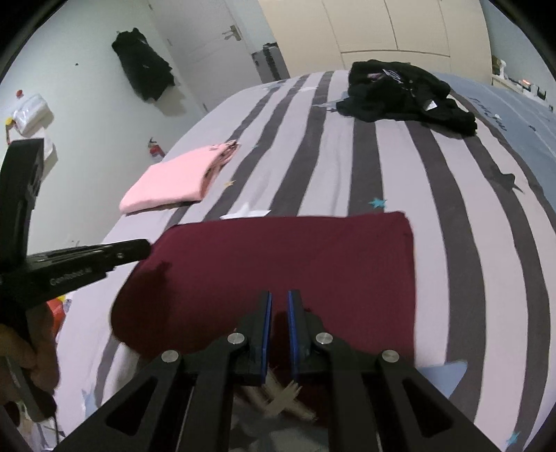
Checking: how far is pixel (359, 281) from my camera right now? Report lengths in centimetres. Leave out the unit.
15.5

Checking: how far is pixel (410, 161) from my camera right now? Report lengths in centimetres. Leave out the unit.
23.7

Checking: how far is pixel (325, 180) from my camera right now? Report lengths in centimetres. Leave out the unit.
26.4

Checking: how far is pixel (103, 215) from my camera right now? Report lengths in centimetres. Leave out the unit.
126.4

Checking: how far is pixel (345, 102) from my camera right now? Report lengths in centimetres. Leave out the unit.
36.9

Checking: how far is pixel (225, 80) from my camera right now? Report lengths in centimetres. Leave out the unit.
167.1

